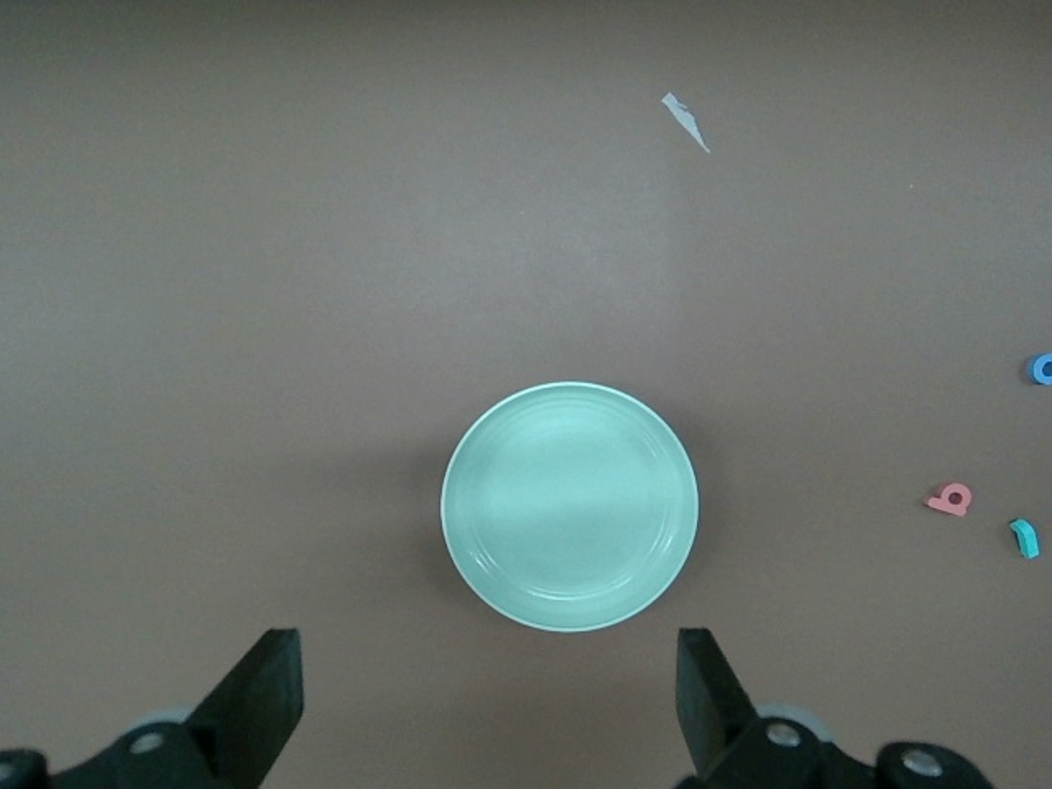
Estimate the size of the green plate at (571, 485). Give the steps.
Real size: about 19.5 cm
Edges: (442, 507), (697, 507)
Apparent size = 697 - 442 = 255 px
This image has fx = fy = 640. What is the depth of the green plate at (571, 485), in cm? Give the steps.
Distance = focal length * real size / apparent size = 640 * 19.5 / 255 = 48.9 cm
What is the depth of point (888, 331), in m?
0.50
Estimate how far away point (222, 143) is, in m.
0.48
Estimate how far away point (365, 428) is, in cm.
50.7
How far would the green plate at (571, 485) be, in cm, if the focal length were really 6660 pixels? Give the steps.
Distance = focal length * real size / apparent size = 6660 * 19.5 / 255 = 509.3 cm
